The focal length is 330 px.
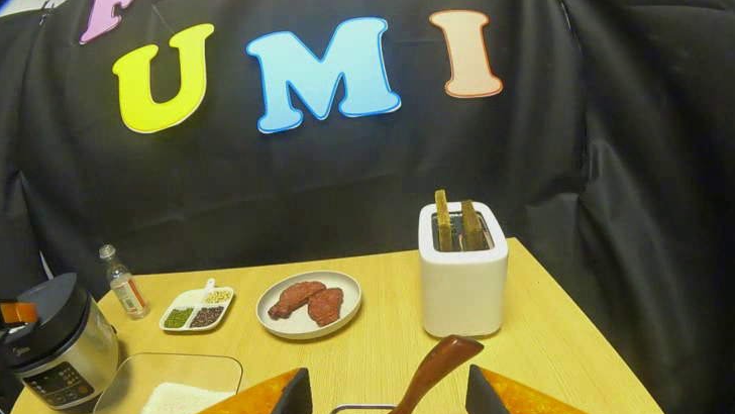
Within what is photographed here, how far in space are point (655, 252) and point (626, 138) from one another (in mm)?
349

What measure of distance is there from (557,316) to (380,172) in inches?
22.23

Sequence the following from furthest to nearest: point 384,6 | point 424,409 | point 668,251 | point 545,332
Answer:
point 384,6, point 668,251, point 545,332, point 424,409

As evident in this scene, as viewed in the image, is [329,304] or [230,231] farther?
[230,231]

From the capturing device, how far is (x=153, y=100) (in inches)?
28.23

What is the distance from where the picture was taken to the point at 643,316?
1.751 feet

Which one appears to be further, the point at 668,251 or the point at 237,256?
the point at 237,256

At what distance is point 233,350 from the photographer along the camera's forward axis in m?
0.477

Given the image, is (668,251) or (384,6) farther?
(384,6)

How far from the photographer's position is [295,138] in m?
0.789

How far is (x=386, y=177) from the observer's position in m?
0.826

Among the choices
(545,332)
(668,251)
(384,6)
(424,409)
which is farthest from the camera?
(384,6)

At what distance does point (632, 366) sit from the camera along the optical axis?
1.696 ft

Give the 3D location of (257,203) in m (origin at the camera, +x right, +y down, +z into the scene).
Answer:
(-0.290, -0.015, 0.826)

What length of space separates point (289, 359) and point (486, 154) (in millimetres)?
730

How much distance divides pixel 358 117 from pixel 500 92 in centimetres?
39.9

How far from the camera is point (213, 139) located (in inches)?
30.48

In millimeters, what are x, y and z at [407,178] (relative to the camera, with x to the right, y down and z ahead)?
(102, -85, 830)

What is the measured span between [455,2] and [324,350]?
1.012 metres

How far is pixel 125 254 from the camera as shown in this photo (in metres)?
0.840

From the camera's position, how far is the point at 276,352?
461 millimetres

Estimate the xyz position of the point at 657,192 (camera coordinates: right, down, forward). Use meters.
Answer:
(0.710, -0.069, 0.560)

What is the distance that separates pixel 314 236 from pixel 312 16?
68.0 centimetres
